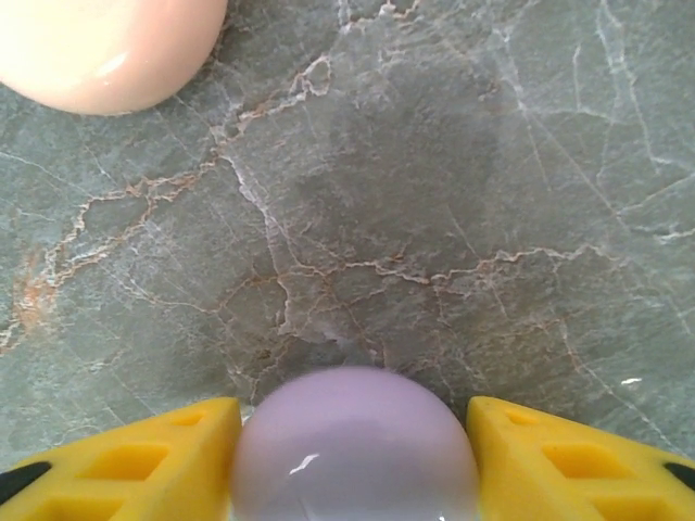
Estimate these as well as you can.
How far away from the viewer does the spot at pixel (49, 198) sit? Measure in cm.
9.3 centimeters
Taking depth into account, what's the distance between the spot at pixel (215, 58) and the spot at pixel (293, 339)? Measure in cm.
5.9 centimeters
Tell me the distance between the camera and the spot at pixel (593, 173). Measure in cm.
7.6 centimeters
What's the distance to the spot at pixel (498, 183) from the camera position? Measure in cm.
7.9 centimeters
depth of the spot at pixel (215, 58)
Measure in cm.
8.0 centimeters
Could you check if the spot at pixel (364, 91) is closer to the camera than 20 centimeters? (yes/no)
yes
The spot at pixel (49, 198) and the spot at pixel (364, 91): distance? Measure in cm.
7.3 centimeters
